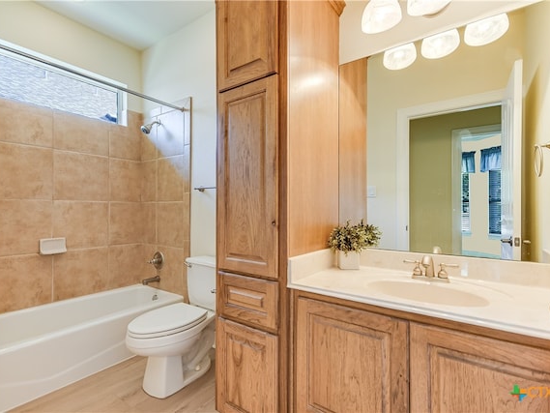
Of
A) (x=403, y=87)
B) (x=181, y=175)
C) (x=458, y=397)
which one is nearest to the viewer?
(x=458, y=397)

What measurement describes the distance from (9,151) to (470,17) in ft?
10.1

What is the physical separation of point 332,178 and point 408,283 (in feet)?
2.24

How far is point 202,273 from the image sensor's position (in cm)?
219

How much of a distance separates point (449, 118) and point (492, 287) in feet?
2.83

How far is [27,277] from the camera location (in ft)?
7.38

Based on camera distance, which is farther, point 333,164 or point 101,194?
point 101,194

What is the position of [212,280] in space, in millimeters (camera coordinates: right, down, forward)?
(-465, 547, 2135)

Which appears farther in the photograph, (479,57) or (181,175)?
(181,175)

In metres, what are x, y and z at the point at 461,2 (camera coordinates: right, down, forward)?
(0.91, -1.00, 1.36)

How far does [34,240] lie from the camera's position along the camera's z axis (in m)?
2.28

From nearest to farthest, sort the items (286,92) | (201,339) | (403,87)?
(286,92)
(403,87)
(201,339)

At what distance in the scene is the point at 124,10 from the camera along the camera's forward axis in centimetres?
235

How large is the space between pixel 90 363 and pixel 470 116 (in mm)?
2827

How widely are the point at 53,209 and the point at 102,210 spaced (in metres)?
0.37

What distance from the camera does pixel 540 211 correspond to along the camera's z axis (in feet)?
4.01

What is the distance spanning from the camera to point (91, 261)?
259cm

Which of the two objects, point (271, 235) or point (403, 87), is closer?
point (271, 235)

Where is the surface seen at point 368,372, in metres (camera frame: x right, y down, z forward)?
(0.36, 0.64, 1.09)

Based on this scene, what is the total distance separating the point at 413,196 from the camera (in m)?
1.60

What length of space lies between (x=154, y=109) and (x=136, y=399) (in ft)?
7.83

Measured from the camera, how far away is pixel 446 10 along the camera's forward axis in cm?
140

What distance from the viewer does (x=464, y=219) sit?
1.43 m
